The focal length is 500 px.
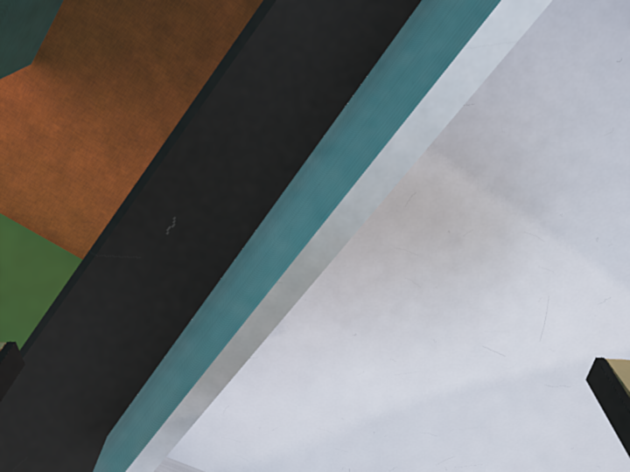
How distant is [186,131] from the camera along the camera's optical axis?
4.40 inches

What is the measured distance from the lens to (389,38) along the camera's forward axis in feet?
0.333

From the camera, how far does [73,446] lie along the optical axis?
170mm

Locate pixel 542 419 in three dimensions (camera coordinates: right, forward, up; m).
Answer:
(0.071, 0.158, -0.057)

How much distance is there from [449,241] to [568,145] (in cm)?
3.4

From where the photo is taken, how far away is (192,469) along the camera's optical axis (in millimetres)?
170

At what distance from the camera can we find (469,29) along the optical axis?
0.068m

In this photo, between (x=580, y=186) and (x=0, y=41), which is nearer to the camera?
(x=580, y=186)

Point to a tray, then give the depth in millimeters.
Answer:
(431, 275), 129 millimeters

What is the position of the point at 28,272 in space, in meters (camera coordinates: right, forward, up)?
(-0.619, 1.086, -0.078)

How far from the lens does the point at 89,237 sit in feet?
3.881

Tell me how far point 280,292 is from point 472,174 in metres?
0.054

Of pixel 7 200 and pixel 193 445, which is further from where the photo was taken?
pixel 7 200

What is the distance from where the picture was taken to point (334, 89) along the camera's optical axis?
10.7cm

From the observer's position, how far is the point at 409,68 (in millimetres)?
82

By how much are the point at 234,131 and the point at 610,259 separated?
0.319ft

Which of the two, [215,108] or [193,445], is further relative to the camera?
[193,445]

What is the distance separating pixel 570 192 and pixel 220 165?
81 mm
